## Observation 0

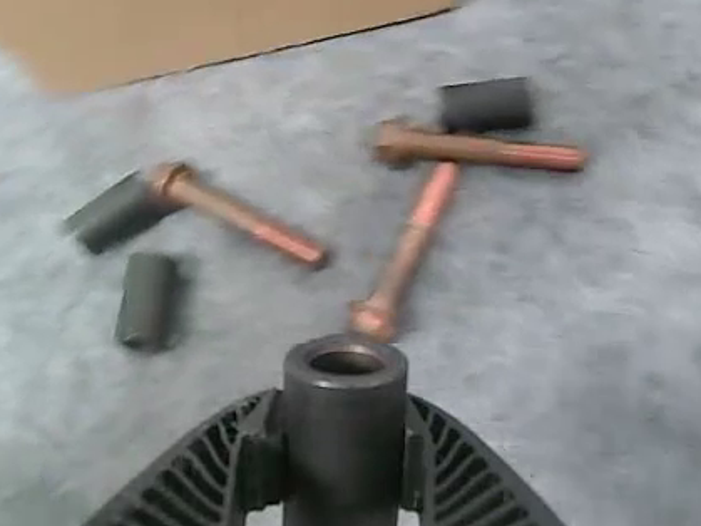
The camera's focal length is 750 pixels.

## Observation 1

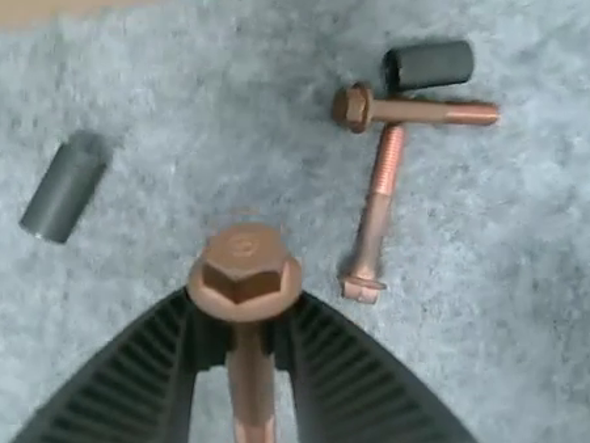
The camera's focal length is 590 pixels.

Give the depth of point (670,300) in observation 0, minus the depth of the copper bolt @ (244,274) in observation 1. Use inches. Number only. 5.2
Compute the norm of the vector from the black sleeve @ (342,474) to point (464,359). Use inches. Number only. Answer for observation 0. 5.8
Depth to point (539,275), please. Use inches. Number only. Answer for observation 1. 11.1
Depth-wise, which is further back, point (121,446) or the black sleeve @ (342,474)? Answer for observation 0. point (121,446)
